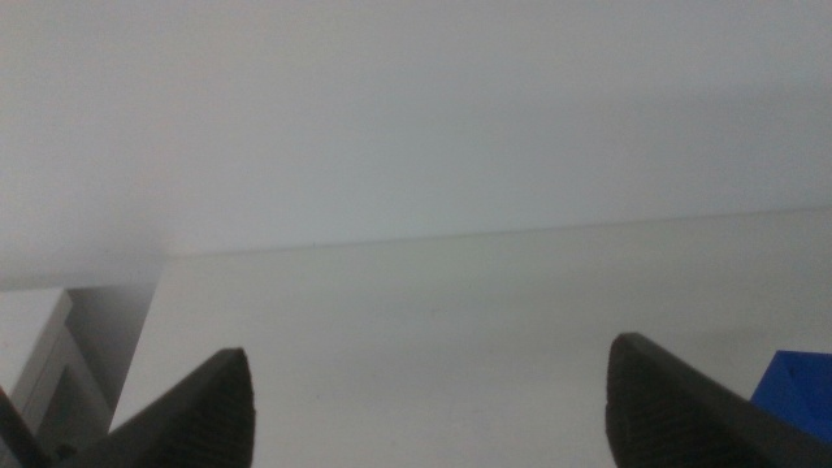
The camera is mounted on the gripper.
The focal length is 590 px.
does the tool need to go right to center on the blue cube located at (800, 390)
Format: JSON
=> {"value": true}
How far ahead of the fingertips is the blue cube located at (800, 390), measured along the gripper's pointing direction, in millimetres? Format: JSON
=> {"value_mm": 210}
